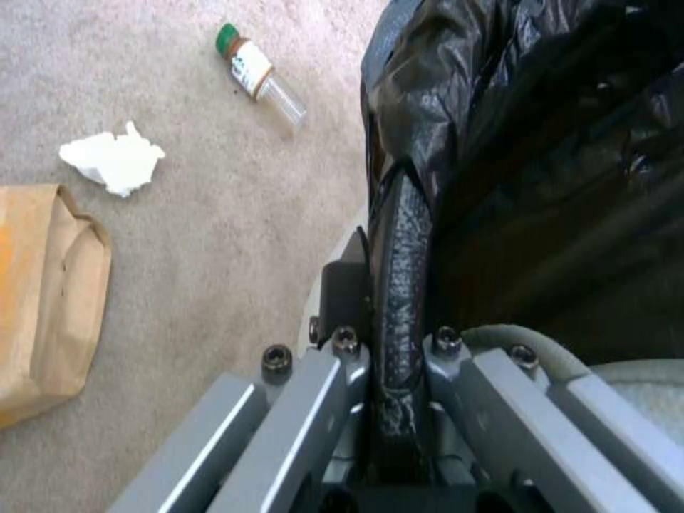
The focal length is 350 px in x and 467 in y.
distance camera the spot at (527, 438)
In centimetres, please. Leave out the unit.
6.6
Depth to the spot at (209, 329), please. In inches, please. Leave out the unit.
17.0
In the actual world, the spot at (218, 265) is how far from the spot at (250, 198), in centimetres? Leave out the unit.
10.2
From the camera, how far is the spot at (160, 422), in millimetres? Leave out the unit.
372
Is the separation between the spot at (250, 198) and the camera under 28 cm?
No.
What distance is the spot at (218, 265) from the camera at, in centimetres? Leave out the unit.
46.7
